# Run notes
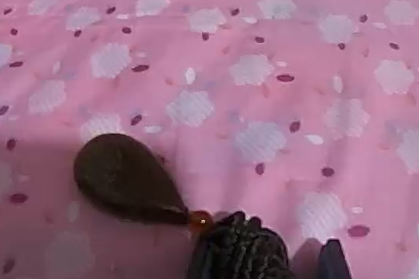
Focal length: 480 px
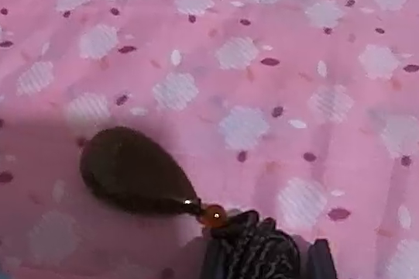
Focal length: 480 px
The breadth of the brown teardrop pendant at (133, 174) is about 2.2 centimeters.
